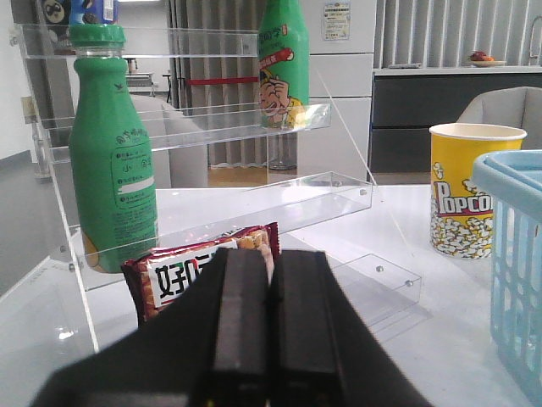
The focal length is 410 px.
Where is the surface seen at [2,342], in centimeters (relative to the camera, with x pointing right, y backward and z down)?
(-27.7, -43.1, 16.3)

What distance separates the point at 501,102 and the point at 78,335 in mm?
1681

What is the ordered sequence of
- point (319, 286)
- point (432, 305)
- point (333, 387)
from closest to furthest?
1. point (333, 387)
2. point (319, 286)
3. point (432, 305)

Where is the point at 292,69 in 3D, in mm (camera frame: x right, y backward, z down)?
(25, -501, -138)

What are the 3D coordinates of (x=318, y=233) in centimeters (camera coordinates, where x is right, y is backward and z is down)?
(7.7, -69.4, 8.2)

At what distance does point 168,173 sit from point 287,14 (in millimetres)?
1285

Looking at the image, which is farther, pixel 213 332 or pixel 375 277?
pixel 375 277

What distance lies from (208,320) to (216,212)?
2.382 feet

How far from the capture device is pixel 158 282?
328 millimetres

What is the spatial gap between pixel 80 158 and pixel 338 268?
0.36 m

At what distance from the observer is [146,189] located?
14.15 inches

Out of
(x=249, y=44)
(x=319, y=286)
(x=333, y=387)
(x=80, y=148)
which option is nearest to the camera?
(x=333, y=387)

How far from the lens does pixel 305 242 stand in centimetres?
65.8

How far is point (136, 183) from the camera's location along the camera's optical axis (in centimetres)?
35.0

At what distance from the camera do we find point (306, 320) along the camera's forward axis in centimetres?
8.1

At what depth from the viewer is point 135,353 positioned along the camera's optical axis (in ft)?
0.22

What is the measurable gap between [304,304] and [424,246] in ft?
1.96

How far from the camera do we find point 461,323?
450 mm

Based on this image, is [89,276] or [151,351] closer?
[151,351]

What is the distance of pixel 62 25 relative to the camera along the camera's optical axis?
0.42 metres

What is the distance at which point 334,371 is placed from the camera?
0.07 meters

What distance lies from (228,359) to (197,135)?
39.8 centimetres

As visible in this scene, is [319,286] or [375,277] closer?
[319,286]
